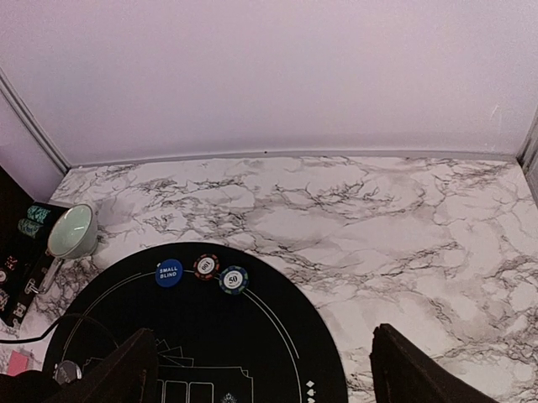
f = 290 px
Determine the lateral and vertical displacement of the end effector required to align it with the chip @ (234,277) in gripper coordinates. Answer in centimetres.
3.7cm left and 17.2cm down.

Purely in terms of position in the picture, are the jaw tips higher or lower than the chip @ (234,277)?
Lower.

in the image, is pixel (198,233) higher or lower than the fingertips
Higher.

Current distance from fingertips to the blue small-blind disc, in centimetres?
36.4cm.

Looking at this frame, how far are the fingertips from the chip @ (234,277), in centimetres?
29.2cm.

